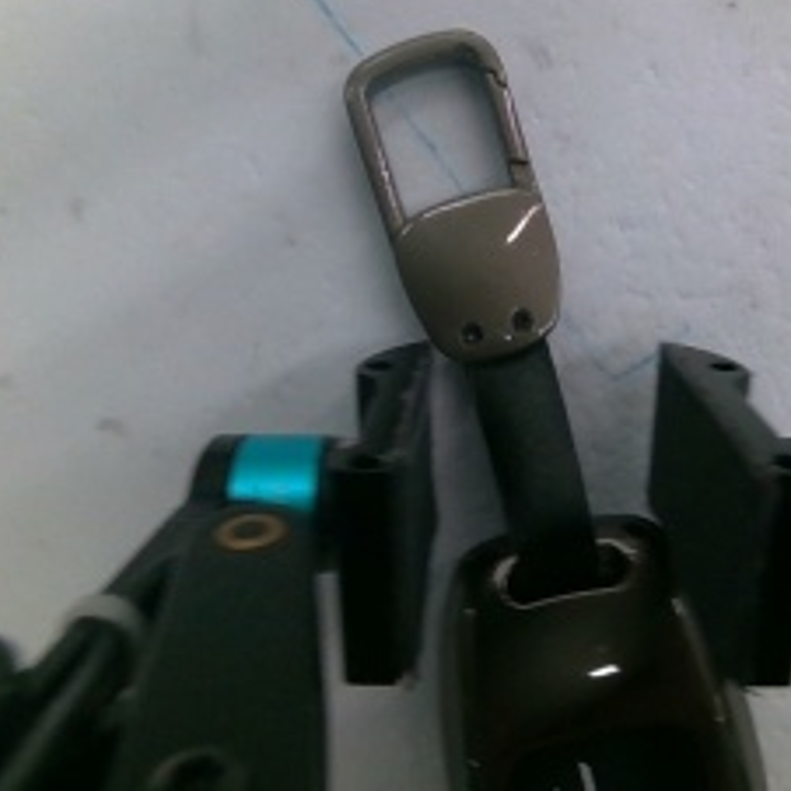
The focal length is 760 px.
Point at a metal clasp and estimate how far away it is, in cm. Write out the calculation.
Position in the image: (474, 246)
Edges: (409, 40), (510, 350)
Span in the image = √((510 - 409)² + (350 - 40)²) = 326 px
True span ≈ 4.3 cm
Distance from the camera = focal length × true span / span in the image = 760 × 4.3 / 326 = 10.0 cm
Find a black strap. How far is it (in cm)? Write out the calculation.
Position in the image: (516, 383)
Edges: (513, 357), (558, 594)
Span in the image = √((558 - 513)² + (594 - 357)²) = 241 px
True span ≈ 3.1 cm
Distance from the camera = focal length × true span / span in the image = 760 × 3.1 / 241 = 9.8 cm
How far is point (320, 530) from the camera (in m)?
0.075
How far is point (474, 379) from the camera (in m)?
0.100
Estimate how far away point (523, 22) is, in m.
0.104
